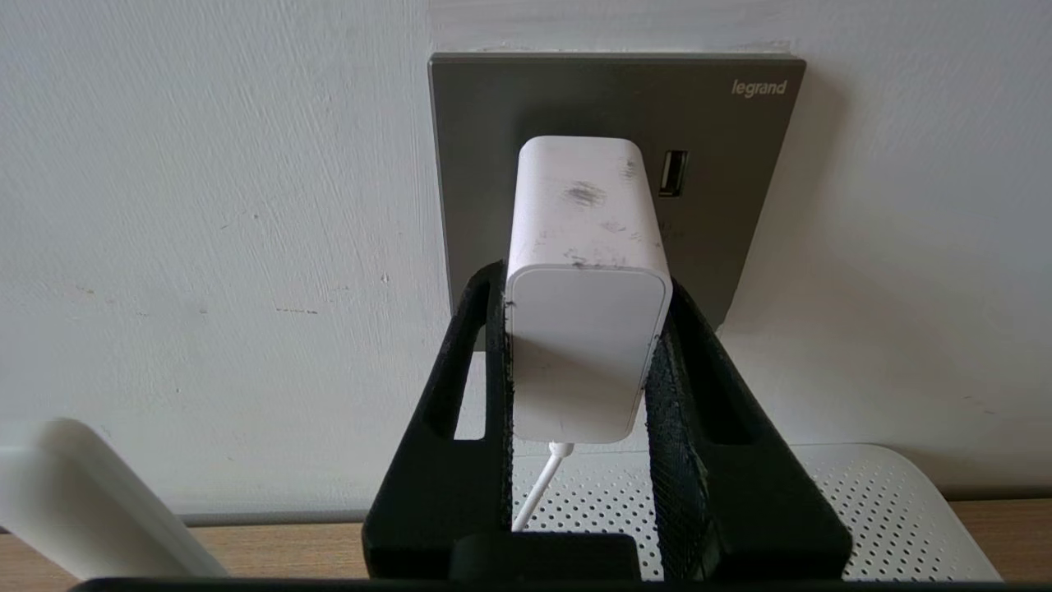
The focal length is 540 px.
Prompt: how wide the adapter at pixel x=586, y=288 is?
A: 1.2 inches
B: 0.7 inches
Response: A

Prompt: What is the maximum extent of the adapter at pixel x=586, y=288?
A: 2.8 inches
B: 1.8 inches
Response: A

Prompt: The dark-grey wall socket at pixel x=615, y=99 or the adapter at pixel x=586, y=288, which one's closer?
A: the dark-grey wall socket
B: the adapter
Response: B

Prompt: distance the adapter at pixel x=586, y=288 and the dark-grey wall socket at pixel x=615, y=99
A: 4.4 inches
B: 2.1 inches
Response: B

